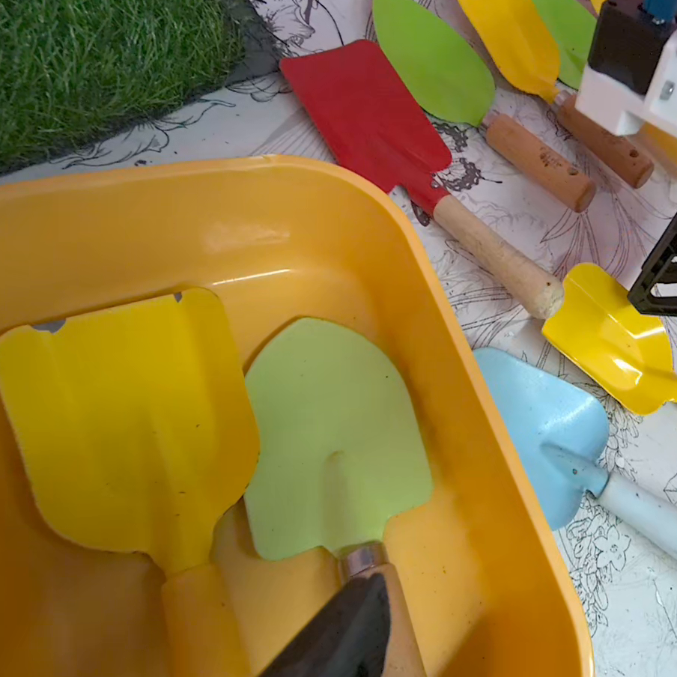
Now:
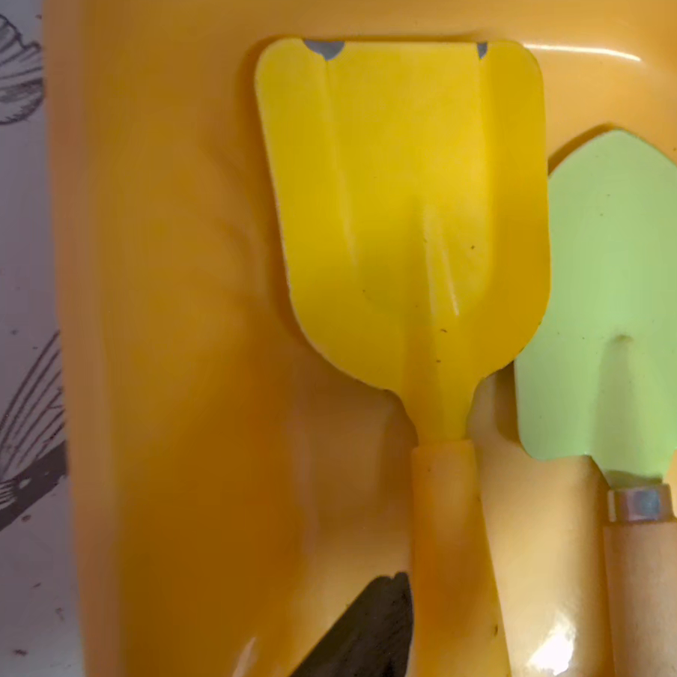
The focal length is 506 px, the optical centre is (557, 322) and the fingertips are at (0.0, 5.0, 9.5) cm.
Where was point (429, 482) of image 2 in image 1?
[176, 604]
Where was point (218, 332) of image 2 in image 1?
out of view
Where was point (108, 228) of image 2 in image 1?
out of view
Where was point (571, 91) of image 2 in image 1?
[266, 302]
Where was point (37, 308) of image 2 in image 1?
out of view
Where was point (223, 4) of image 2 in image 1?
out of view
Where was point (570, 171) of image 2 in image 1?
[270, 354]
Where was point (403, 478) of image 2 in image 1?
[156, 612]
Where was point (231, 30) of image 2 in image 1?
out of view
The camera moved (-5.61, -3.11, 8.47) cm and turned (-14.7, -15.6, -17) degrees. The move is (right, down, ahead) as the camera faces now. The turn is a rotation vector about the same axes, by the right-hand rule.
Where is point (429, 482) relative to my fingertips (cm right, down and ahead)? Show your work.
Same point in image 1: (176, 604)
Lens distortion: small
With the camera's turn undone = (176, 604) rotated by (14.7, 15.6, 17) degrees = (343, 349)
Shift in y = 349 - 482 = -133 px
Pixels from centre = 349 - 322 = 27 px
Depth = (focal length * move down - pixels from centre * move ahead) / shift = (506 * (-3.11) - 27 * 8.47) / (-133) = (-1573.66 - 228.69) / (-133) = -1802.35 / (-133) = 13.6 cm
Right of the camera: about -3.4 cm
Down from the camera: about 4.0 cm
From the fingertips = (right, down, depth) - fingertips = (-3.4, 4.0, 13.6) - (0.0, 5.0, 9.5) = (-3.4, -1.0, 4.1) cm
Between the fingers? no
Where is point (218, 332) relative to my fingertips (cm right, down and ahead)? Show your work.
Same point in image 1: out of view, so can't triangulate
Depth: about 11.2 cm
Right of the camera = (x - centre x) * depth / focal length = (218 - 557) * 11.2 / 506 = -7.5 cm
Down from the camera = (y - centre y) * depth / focal length = (332 - 322) * 11.2 / 506 = 0.2 cm
From the fingertips = (right, down, depth) - fingertips = (-7.5, 0.2, 11.2) - (0.0, 5.0, 9.5) = (-7.5, -4.8, 1.7) cm
Between the fingers? no
